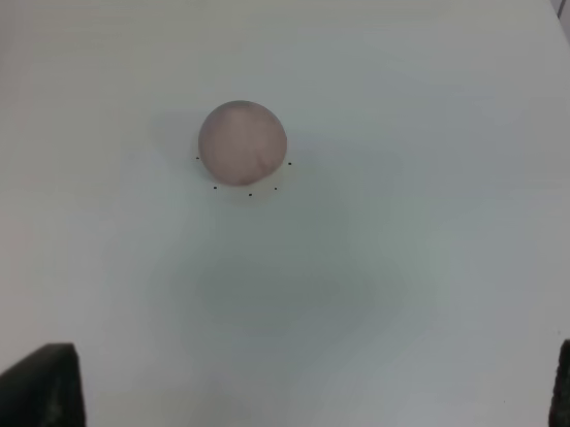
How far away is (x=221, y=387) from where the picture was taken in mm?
393

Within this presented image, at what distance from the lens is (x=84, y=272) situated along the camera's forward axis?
44.6 cm

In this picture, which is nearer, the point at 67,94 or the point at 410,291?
the point at 410,291

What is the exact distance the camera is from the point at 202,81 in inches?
23.09

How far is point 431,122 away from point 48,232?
0.332 metres

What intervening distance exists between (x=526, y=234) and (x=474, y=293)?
7.4 centimetres

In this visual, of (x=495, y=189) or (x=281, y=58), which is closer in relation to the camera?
(x=495, y=189)

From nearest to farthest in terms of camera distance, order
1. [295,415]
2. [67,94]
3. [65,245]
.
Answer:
1. [295,415]
2. [65,245]
3. [67,94]

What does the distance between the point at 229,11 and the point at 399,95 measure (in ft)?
0.675

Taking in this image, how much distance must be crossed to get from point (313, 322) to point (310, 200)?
4.35 inches

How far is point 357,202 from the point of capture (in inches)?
19.54

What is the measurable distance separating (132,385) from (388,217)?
0.225 metres

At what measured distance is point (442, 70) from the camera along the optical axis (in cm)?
61.0

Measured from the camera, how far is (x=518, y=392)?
0.397m

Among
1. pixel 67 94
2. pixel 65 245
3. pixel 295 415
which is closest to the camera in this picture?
pixel 295 415

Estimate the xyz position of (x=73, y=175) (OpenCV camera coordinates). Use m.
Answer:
(-0.167, -0.030, 0.505)

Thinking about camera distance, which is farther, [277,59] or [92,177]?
[277,59]

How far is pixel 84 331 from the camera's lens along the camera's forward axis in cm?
41.6

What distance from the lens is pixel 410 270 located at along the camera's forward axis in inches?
17.92

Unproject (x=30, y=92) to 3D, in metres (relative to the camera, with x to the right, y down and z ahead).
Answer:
(-0.224, -0.107, 0.567)

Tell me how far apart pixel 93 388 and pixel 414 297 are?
22.0cm

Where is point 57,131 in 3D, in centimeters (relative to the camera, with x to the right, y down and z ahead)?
(-19.0, -6.9, 53.6)

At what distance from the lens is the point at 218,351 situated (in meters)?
0.409
